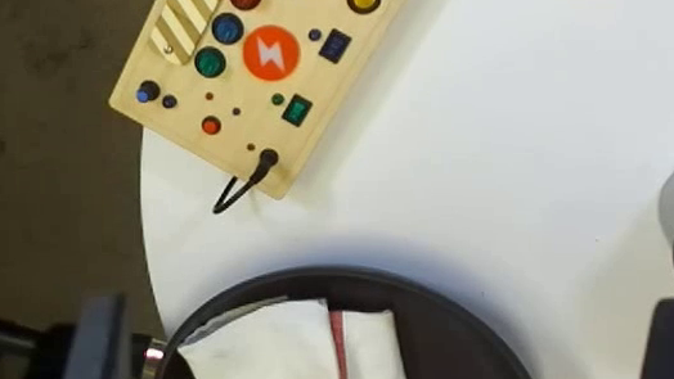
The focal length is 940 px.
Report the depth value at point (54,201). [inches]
65.2 inches

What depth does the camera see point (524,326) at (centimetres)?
76.1 centimetres

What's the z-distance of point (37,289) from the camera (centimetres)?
173.5 centimetres

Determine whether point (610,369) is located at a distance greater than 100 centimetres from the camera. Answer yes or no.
no

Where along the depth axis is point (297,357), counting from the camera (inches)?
31.7 inches

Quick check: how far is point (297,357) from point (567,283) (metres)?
0.227 metres

